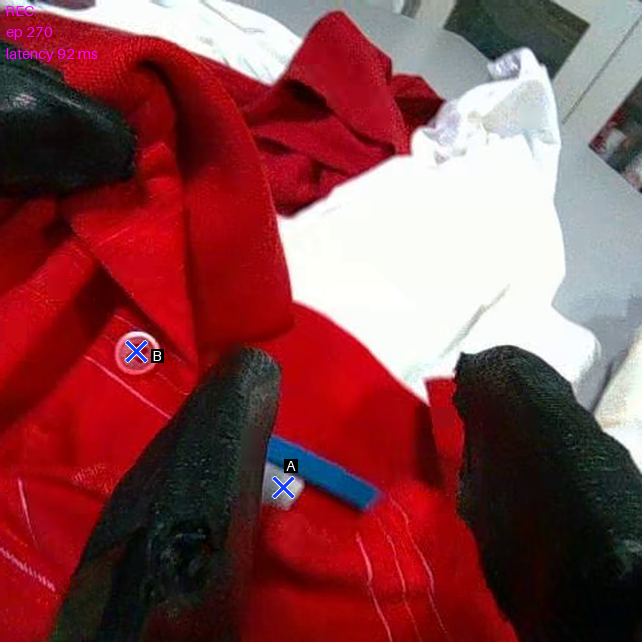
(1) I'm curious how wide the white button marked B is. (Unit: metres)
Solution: Approx. 0.011 metres
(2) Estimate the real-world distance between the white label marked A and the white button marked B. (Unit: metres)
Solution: Approx. 0.053 metres
